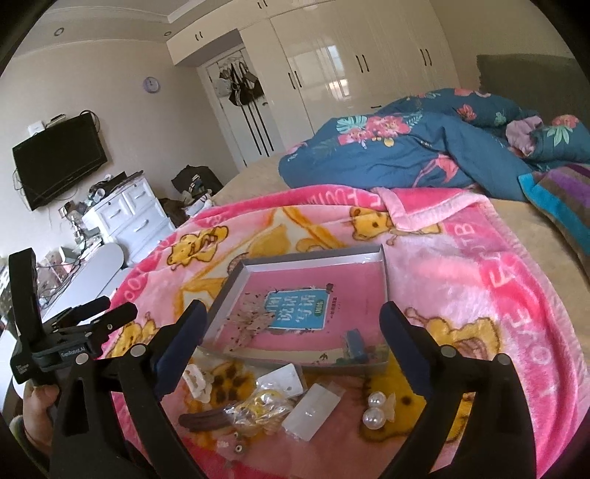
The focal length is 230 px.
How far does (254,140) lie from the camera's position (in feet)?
10.428

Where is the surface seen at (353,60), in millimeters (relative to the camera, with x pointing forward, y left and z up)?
(1825, -664, 1992)

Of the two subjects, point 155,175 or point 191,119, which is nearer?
point 155,175

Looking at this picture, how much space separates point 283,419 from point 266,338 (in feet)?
0.477

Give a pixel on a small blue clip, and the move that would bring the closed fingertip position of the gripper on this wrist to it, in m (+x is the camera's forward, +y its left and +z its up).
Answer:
(356, 341), offset (0.130, -0.078, -0.088)

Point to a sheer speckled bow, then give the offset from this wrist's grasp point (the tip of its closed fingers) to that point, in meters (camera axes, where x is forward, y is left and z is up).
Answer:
(251, 324), offset (0.211, 0.068, -0.095)

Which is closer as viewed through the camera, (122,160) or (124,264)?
(124,264)

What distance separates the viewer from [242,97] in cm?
272.5

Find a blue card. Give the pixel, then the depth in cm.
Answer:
(299, 310), 36.9 cm

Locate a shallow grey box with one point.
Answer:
(384, 273)

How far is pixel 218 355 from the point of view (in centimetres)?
31.6

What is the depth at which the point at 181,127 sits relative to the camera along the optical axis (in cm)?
227.4

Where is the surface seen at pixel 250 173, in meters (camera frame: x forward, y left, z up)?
(1.414, 0.281, 0.451)

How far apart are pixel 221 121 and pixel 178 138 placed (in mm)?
1047

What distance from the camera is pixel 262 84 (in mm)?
2157

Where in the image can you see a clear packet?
(313, 411)

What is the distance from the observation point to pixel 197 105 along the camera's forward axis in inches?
99.68

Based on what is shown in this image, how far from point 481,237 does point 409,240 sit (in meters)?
0.163

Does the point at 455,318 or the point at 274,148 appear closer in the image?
the point at 455,318

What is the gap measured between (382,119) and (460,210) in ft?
1.121

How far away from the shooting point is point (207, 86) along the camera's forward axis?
265.4 cm

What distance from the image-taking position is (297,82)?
2096 millimetres

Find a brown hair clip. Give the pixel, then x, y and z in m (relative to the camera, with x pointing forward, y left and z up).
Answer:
[207,418], at (0.229, 0.121, -0.248)
